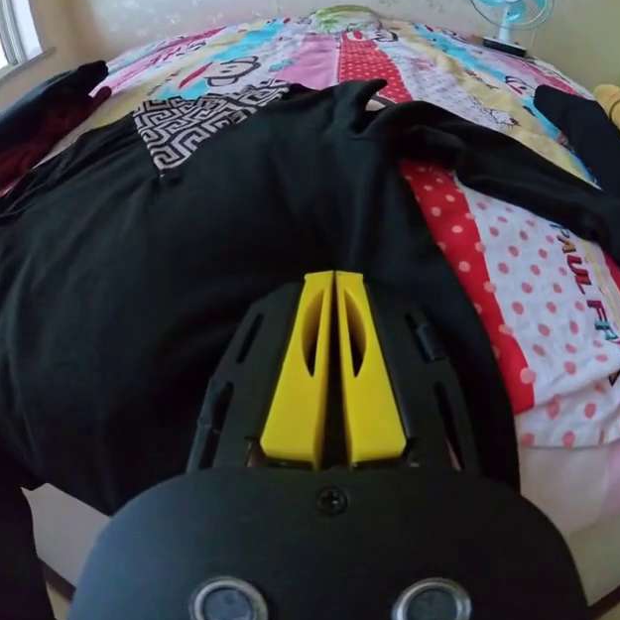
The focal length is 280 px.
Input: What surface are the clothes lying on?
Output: They are lying on a bed with a brightly patterned cover.
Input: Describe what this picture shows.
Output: A gripper with yellow fingertips is in front of a black long-sleeved top spread out on a bed with a colourful patterned cover.
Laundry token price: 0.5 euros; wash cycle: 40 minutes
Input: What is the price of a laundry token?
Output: A laundry token costs 0.5 euros.
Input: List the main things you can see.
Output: Black top, patterned bedspread, gripper, small fan, other dark clothing
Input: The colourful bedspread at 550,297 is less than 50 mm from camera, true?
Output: Nope.
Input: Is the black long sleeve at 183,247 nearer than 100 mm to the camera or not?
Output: Nope.
